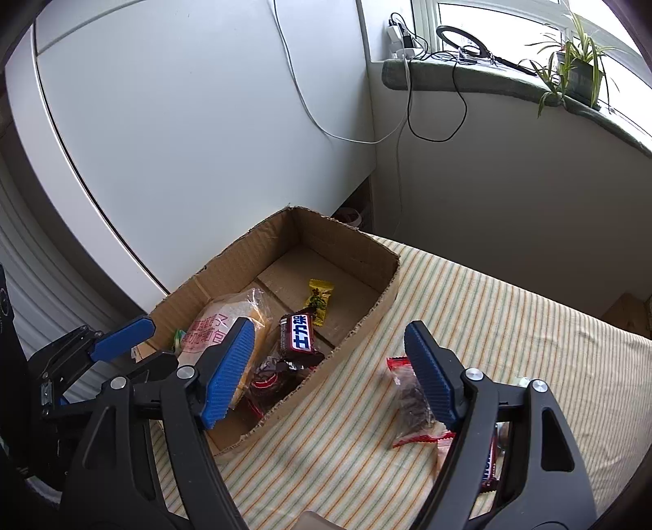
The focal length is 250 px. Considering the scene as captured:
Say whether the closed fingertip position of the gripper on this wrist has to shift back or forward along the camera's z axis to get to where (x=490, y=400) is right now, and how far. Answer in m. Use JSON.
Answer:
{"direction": "back", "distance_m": 0.073}

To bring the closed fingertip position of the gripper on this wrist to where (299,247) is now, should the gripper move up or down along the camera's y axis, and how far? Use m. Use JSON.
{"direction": "up", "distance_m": 0.051}

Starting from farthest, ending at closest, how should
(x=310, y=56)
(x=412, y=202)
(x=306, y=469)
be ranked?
(x=412, y=202), (x=310, y=56), (x=306, y=469)

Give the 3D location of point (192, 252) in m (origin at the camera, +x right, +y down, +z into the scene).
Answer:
(-0.182, -0.007, 0.305)

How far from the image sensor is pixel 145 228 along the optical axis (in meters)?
0.235

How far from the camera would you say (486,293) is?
240mm

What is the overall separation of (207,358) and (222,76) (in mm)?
325

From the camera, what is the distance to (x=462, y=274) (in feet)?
0.864

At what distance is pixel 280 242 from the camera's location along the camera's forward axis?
31.8cm

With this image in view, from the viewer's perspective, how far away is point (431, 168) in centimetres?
57.5

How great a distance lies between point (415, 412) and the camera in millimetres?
162

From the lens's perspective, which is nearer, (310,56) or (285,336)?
(285,336)

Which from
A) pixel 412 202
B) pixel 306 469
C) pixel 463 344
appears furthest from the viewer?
pixel 412 202

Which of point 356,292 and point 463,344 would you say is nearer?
point 463,344

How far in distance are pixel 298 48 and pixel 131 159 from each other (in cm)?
31.5

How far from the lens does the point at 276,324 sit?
26.0cm

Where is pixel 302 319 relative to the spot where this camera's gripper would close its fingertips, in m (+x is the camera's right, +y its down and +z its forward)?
(-0.024, 0.021, 0.103)

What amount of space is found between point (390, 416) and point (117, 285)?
0.313 metres

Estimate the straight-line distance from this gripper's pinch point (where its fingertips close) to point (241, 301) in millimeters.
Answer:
114

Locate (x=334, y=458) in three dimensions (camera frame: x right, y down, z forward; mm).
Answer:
(6, 168, 161)

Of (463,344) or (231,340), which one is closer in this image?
(231,340)

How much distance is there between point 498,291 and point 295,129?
390 mm

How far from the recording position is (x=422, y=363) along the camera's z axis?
0.088 metres

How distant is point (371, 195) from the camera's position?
0.766 m

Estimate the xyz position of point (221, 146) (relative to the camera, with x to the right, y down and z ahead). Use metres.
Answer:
(-0.140, -0.147, 0.287)

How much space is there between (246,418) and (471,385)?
204 mm

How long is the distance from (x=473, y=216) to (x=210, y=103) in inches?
25.21
